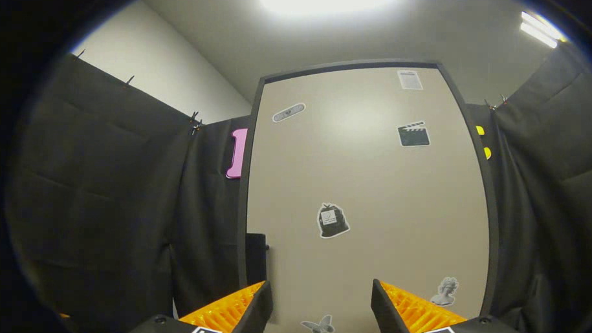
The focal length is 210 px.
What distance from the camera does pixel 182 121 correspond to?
1381 mm

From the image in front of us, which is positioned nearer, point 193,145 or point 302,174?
point 302,174

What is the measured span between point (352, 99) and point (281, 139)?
14.7cm

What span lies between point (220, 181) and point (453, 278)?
41.34 inches

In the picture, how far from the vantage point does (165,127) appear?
4.195ft

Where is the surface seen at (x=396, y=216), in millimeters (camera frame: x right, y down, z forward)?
(130, 72, 239)

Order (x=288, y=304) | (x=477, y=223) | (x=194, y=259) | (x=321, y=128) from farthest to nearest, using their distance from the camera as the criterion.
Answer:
(x=194, y=259) > (x=321, y=128) > (x=288, y=304) > (x=477, y=223)

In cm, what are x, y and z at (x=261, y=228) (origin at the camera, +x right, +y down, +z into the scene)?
(-5.5, 10.6, 30.2)

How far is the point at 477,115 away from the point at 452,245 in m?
1.100

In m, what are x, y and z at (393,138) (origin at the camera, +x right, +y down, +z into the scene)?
(0.143, -0.052, 0.282)

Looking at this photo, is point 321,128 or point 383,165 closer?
point 383,165

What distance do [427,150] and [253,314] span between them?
0.301m

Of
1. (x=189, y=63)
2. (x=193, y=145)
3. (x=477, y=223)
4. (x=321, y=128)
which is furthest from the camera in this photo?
(x=189, y=63)

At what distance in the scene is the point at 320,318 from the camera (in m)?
0.216

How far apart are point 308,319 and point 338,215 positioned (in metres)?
0.185

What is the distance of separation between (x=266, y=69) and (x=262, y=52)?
292mm

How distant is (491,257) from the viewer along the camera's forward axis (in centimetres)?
15.6

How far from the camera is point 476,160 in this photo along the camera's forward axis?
0.217m

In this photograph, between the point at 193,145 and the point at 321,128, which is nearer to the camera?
the point at 321,128

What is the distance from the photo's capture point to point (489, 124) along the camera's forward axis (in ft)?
2.266

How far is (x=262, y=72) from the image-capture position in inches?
90.35

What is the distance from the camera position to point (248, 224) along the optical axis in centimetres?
31.2

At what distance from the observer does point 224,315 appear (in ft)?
0.260
